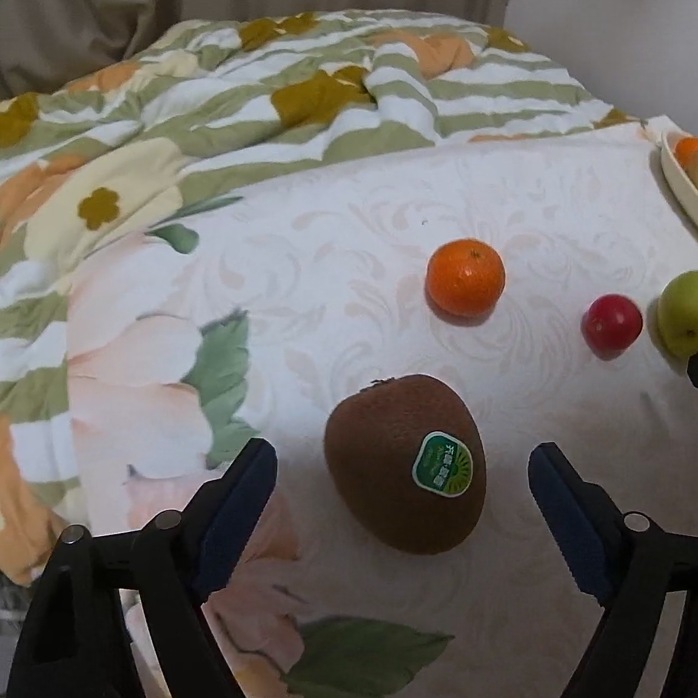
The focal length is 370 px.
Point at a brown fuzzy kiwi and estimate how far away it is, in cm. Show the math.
Position in the image: (378, 429)
Opposite edges: (341, 496), (479, 436)
Span in the image = sqrt((479 - 341)^2 + (496 - 436)^2) = 150 px
Actual span: about 4.9 cm
Distance = focal length * actual span / span in the image = 370 * 4.9 / 150 = 12.1 cm
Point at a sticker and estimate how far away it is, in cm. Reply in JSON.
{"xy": [445, 465], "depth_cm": 10.8}
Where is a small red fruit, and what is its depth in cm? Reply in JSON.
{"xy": [614, 320], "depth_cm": 16.5}
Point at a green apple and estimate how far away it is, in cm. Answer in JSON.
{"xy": [695, 306], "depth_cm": 15.6}
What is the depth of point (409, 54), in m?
0.56
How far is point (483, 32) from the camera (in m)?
0.76
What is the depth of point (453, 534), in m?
0.11
